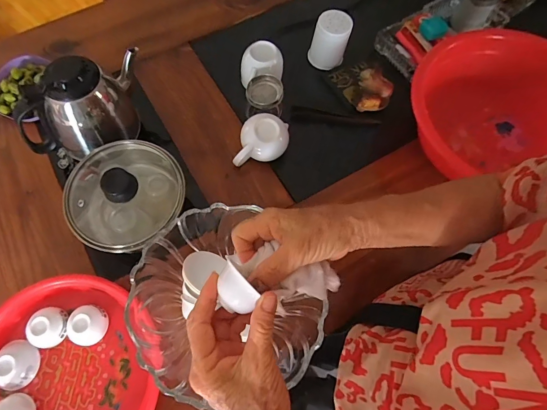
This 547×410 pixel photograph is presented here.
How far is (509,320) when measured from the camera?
0.797 ft

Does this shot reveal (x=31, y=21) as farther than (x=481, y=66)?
Yes

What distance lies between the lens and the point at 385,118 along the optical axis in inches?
24.78

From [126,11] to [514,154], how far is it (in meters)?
0.775

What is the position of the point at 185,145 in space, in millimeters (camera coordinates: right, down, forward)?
(-158, -106, 582)

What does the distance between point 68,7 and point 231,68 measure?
1172 millimetres

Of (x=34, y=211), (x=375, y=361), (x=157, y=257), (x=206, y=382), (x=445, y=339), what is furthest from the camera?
(x=34, y=211)

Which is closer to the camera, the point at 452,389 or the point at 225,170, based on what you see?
the point at 452,389

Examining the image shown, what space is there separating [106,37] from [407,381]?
75.5 cm

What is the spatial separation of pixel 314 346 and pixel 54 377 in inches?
13.93

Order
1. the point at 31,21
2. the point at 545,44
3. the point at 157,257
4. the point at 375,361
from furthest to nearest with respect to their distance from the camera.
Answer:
the point at 31,21 → the point at 545,44 → the point at 157,257 → the point at 375,361

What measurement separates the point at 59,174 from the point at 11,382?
1.035 feet

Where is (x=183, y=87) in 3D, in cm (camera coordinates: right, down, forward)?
(-17.1, -22.2, 61.8)

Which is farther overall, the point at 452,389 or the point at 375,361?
the point at 375,361

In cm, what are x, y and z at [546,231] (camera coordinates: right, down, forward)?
(19.7, 1.9, 26.7)

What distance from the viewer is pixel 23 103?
0.418 meters

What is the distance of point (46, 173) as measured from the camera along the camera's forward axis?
1.748 feet

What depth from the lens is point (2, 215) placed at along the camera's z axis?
1.657 ft

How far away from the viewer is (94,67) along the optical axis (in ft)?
1.491

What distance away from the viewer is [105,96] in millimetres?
478

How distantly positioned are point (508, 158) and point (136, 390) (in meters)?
0.677

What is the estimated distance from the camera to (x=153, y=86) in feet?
2.024

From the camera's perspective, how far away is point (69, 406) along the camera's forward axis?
1.377ft
